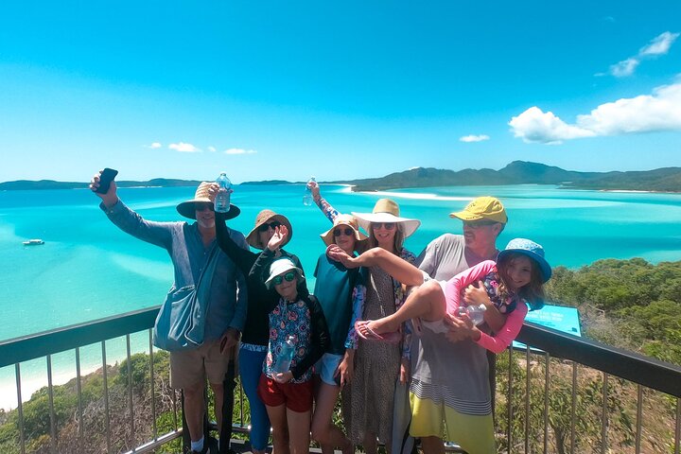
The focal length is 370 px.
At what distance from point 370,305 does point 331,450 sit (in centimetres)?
104

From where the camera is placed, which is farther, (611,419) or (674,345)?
(674,345)

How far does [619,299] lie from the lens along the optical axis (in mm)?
17828

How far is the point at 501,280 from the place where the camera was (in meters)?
2.04

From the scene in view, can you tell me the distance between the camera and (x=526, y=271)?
195cm

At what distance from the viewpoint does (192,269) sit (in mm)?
2623

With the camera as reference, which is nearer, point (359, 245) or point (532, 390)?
point (359, 245)

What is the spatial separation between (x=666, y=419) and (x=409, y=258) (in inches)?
218

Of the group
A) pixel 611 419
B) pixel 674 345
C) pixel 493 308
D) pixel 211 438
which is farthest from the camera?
pixel 674 345

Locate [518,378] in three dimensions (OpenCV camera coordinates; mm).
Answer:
(3411, 2904, 7098)

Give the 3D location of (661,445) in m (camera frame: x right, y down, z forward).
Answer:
(3.49, 2.38, 4.04)

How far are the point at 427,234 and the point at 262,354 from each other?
60409 mm

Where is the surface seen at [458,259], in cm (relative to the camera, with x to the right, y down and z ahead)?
(74, 21, 235)

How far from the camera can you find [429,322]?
209 centimetres

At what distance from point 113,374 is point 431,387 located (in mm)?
15393

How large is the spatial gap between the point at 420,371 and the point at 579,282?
2234 centimetres

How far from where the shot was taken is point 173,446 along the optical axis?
189 inches

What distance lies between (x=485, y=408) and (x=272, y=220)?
1763 mm

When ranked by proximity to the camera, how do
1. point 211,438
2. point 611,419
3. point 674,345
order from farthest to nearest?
point 674,345 → point 611,419 → point 211,438

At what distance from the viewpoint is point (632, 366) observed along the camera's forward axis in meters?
1.74

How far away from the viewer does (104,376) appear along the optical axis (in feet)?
7.81

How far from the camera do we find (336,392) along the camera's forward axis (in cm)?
235

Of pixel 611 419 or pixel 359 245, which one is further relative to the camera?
pixel 611 419
